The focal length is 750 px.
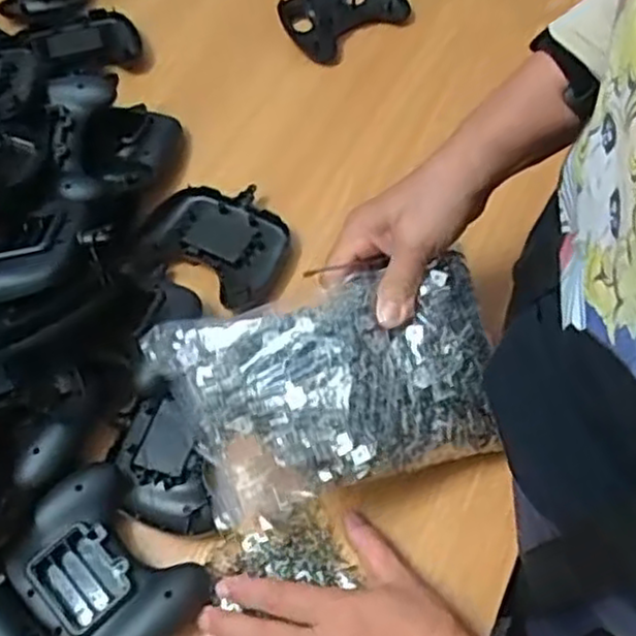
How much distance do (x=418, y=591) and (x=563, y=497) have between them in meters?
0.13

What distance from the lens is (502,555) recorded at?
477 mm

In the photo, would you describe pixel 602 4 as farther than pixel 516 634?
No

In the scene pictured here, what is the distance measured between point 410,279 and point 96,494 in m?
0.24

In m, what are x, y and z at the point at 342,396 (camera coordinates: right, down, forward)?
(0.014, 0.046, 0.434)

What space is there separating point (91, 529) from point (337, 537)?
0.509 feet

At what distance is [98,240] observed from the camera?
21.52 inches

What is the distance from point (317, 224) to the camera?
61.5cm

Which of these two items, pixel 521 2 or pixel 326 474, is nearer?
pixel 326 474

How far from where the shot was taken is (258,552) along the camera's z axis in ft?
1.60

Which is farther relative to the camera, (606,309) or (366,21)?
(366,21)

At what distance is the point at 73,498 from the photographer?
0.48 meters

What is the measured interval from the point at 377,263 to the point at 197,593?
0.763 feet

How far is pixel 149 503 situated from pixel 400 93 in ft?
1.46

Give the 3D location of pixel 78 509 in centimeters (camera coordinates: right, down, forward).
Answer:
(-15.0, 12.1, 47.8)

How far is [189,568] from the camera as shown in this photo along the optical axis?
465 millimetres

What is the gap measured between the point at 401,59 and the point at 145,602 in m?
0.55

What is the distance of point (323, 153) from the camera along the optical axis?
0.68m

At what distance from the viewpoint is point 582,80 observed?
42.4 centimetres

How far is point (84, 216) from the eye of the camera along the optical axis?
1.841ft

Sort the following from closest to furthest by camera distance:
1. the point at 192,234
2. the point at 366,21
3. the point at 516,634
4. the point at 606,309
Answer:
the point at 606,309 < the point at 516,634 < the point at 192,234 < the point at 366,21

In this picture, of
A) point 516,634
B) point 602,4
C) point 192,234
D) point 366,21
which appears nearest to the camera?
point 602,4

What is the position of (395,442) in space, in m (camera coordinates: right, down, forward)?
(0.047, 0.075, 0.450)
